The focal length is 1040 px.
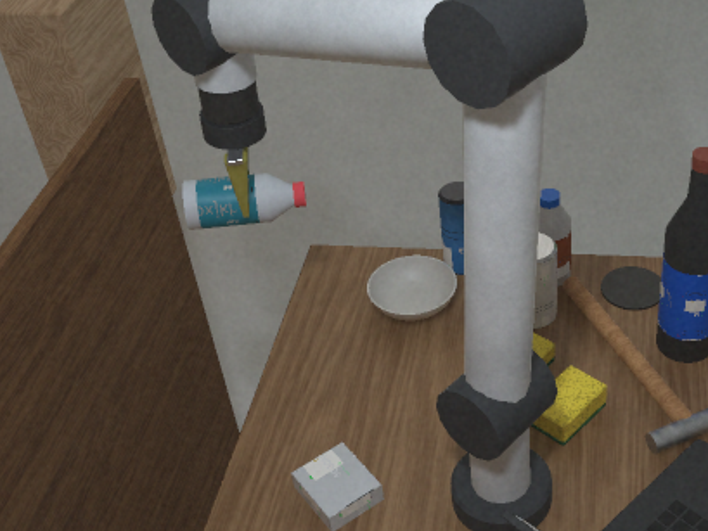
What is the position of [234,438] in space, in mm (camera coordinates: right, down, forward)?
(-210, 310, 1917)

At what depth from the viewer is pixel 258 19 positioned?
0.99m

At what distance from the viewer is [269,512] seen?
121.9cm

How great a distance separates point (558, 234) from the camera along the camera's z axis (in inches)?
54.83

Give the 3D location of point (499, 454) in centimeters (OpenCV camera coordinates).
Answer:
(14.7, 19.1, 104.4)

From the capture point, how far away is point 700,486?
1.15 meters

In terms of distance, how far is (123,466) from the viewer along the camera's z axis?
1.49 meters

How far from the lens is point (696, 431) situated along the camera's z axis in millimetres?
1198

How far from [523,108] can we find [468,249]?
6.65 inches

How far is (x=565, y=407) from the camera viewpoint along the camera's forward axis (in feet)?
4.04

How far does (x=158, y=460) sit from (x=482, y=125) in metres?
0.96

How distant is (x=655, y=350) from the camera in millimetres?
1333

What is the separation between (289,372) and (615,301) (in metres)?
0.45

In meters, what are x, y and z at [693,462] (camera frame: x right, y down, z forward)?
(0.392, 0.230, 1.172)

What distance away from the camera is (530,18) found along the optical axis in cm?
74.8
